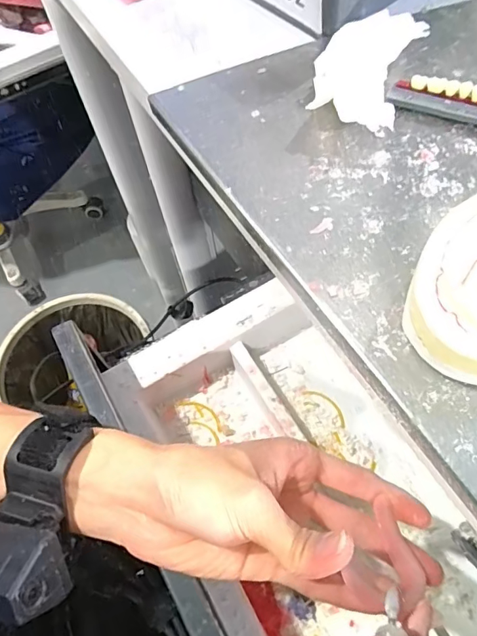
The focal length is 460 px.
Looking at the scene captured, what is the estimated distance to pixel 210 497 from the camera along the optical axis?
0.204 metres

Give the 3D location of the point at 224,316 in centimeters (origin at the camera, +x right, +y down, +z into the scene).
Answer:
(-1.1, -0.1, 36.6)

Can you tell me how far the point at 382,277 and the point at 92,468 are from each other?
168 mm

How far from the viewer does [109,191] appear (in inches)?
55.57

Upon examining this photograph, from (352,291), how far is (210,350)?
0.547ft

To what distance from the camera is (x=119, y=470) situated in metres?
0.226

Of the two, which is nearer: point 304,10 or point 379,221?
point 379,221

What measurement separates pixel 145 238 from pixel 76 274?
56.2 cm

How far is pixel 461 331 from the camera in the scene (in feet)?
0.539

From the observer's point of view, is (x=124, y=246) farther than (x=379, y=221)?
Yes

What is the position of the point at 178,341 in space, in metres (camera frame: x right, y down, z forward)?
(-0.046, 0.019, 0.358)

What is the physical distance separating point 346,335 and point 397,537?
116 millimetres

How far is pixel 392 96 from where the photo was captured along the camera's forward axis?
0.256 meters

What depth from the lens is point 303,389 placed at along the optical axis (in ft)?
1.202

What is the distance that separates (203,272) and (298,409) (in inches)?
12.92

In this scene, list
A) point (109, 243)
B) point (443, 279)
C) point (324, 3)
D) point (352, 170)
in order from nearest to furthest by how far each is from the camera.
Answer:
1. point (443, 279)
2. point (352, 170)
3. point (324, 3)
4. point (109, 243)

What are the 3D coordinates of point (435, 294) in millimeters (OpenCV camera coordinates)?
(75, -9, 174)

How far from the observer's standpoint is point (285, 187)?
0.801ft

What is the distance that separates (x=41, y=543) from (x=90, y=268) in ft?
3.839

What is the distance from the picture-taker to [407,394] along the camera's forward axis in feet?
0.608

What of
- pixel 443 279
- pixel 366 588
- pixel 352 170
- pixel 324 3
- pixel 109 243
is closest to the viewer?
pixel 443 279

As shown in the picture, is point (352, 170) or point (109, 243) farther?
point (109, 243)

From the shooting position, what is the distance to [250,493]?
205 mm
